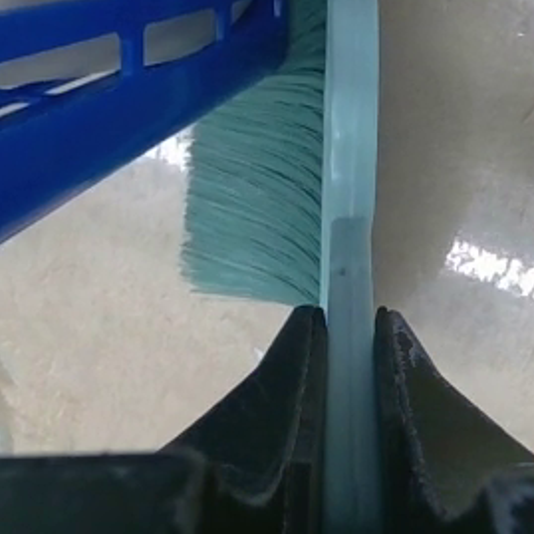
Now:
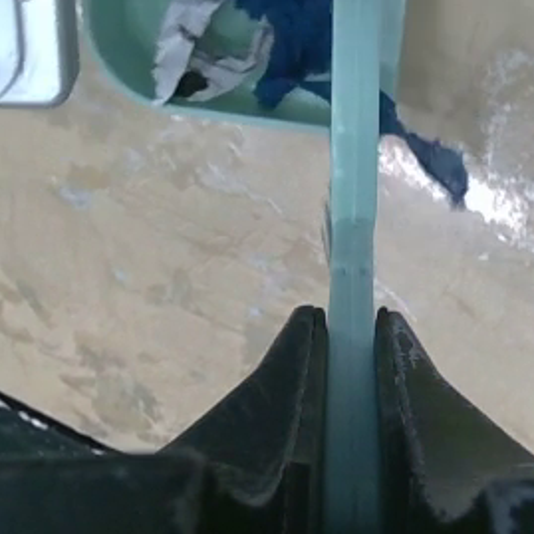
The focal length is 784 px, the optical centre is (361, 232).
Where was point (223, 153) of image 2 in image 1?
out of view
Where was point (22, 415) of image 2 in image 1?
out of view
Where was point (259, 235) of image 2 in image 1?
out of view
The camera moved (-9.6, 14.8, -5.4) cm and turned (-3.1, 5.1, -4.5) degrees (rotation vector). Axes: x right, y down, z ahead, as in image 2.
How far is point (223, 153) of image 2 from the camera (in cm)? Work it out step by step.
In image 1: out of view, so can't triangulate
Estimated depth ≈ 37.7 cm
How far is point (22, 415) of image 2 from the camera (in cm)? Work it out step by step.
In image 1: out of view, so can't triangulate
Estimated depth ≈ 45.9 cm
